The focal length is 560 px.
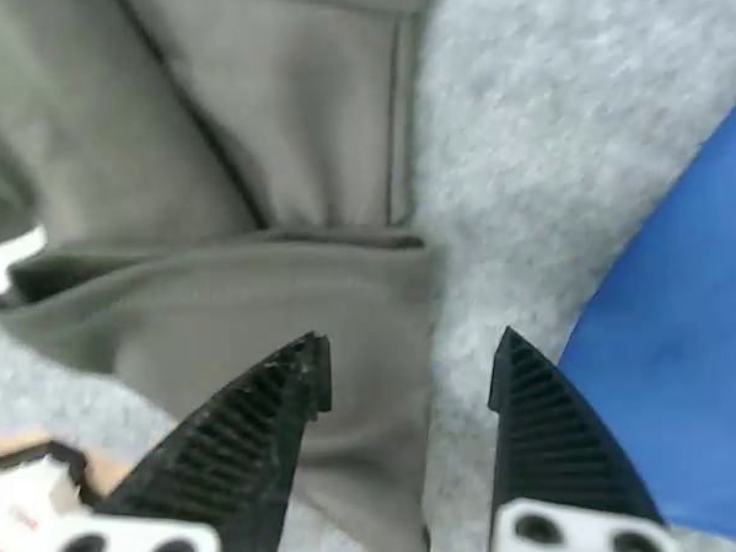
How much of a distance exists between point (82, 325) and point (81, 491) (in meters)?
0.119

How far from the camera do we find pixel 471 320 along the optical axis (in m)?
0.161

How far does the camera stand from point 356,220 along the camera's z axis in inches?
5.84

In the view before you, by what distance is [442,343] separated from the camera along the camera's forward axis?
167mm

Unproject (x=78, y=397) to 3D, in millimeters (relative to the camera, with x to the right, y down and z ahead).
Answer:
(-106, 45, 204)

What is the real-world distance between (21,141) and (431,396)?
13.8 cm

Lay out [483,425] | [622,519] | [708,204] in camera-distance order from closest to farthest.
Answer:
[622,519] → [708,204] → [483,425]

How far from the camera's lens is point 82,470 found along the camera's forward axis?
0.230m

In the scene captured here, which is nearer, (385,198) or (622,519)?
(622,519)

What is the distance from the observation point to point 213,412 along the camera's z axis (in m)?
0.101

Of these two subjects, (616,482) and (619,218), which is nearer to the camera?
(616,482)

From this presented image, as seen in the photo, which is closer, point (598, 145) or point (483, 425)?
point (598, 145)

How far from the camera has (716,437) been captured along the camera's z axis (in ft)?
0.436

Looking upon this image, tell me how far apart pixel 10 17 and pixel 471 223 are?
119 mm

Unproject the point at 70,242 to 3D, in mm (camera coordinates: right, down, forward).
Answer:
(-82, -9, 153)

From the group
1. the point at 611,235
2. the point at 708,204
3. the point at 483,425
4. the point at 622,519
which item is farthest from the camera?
the point at 483,425

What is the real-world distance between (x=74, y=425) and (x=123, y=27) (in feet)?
0.503

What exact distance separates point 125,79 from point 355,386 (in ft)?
0.361

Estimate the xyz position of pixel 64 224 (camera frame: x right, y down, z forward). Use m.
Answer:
(-0.084, -0.014, 0.154)

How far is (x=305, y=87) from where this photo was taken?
5.15 inches

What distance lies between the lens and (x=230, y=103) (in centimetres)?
13.6

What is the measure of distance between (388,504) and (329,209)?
112mm

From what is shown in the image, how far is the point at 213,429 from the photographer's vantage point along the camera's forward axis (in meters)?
0.097
